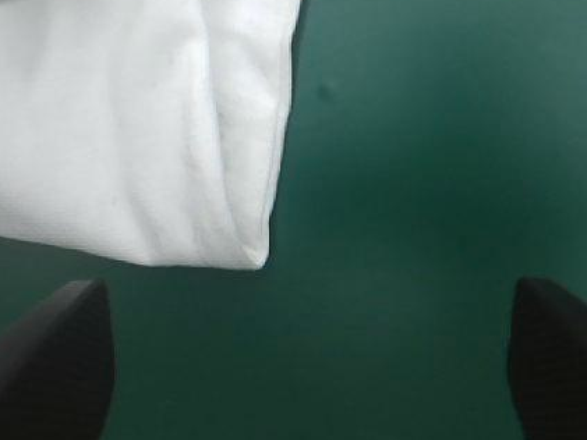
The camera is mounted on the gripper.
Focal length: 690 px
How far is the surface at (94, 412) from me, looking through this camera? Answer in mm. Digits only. 117
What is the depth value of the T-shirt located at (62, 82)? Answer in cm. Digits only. 19.1
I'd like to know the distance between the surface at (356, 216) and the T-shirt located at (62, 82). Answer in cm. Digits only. 9.0
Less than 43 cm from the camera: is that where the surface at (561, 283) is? Yep.
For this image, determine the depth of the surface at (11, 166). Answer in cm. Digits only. 19.9
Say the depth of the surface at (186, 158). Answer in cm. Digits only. 18.5
